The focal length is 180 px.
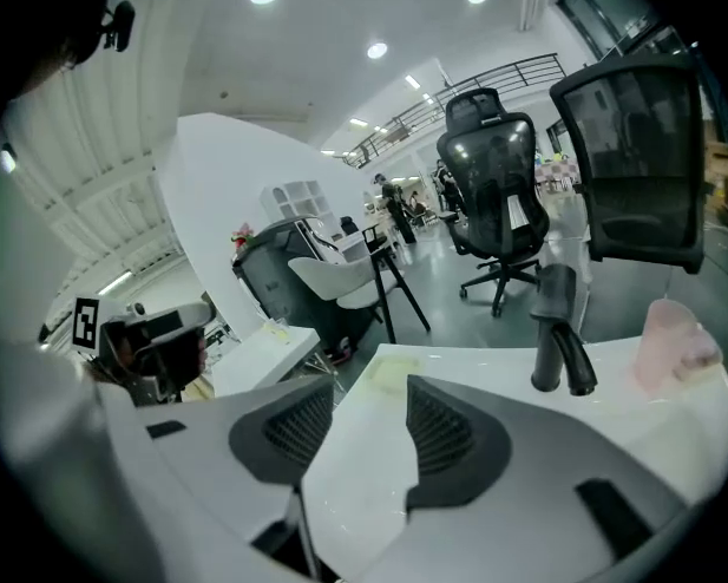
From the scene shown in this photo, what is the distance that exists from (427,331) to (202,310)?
46.88 inches

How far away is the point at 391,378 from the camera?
1.161 ft

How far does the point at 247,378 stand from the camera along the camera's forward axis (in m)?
0.596

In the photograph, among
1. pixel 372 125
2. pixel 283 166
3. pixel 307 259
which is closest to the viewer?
pixel 307 259

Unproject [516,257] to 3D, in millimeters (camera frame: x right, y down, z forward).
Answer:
(795, -176, 752)

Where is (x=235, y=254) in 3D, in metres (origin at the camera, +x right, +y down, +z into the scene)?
(-0.873, -0.250, 1.052)

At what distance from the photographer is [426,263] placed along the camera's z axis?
91.77 inches

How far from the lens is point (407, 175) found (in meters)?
5.227

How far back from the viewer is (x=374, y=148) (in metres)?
5.260

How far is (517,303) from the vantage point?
91.4 centimetres

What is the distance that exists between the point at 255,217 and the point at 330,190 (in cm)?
168.2

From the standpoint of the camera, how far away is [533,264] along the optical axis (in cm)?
106.4

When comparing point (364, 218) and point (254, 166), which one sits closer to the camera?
point (254, 166)

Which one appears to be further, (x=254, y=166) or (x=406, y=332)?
(x=254, y=166)

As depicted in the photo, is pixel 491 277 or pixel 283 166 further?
pixel 283 166

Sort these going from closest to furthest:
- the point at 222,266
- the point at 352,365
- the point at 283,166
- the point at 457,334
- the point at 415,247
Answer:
the point at 457,334
the point at 352,365
the point at 222,266
the point at 283,166
the point at 415,247

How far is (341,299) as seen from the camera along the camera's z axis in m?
1.140

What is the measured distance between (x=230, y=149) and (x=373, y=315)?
3.106 metres

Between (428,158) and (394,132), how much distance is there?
1536mm

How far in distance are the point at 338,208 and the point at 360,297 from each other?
9.330 ft

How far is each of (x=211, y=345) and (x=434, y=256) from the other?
3001mm

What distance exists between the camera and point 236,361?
2.653ft

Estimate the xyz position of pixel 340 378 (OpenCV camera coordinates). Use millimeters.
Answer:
(-161, 587, 1135)
